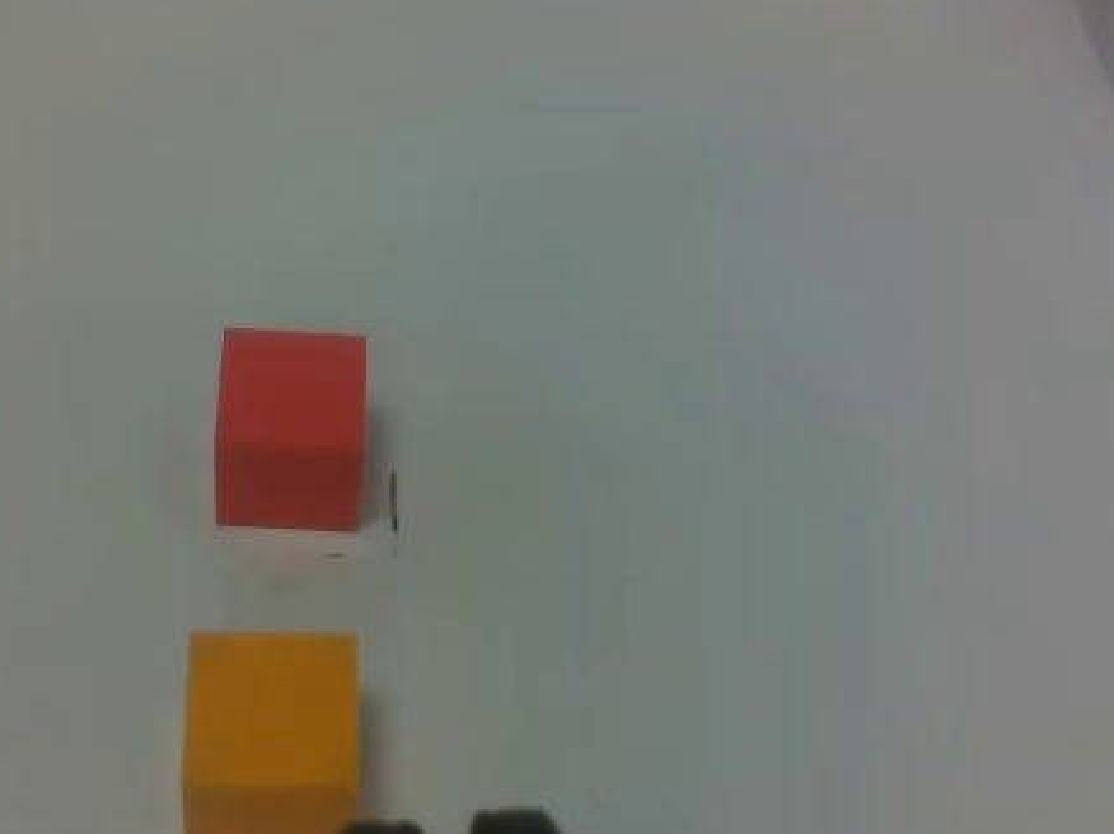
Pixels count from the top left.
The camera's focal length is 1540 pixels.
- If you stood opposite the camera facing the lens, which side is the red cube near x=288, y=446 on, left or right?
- Right
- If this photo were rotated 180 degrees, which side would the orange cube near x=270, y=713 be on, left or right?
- Right
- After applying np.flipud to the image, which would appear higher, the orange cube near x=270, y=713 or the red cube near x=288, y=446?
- The orange cube
